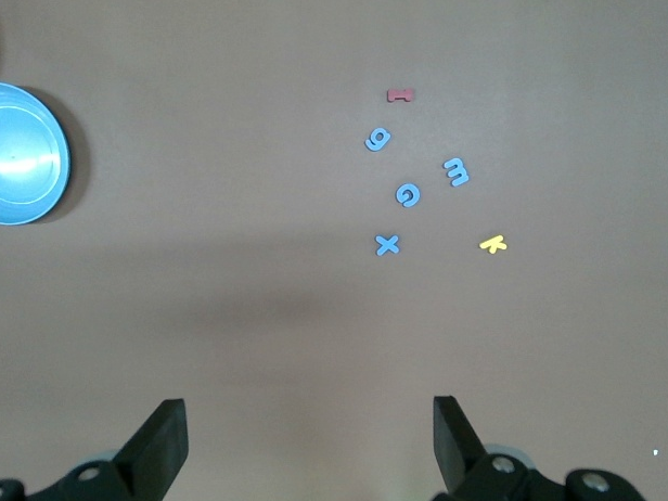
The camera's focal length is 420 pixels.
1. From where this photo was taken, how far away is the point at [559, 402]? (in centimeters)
About 63.2 centimeters
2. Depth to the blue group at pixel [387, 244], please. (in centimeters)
About 60.7 centimeters
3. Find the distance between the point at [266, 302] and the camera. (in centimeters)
About 63.4 centimeters
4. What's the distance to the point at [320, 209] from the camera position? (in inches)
About 23.8 inches
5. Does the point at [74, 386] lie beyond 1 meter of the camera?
No
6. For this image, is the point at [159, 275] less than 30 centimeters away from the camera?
No
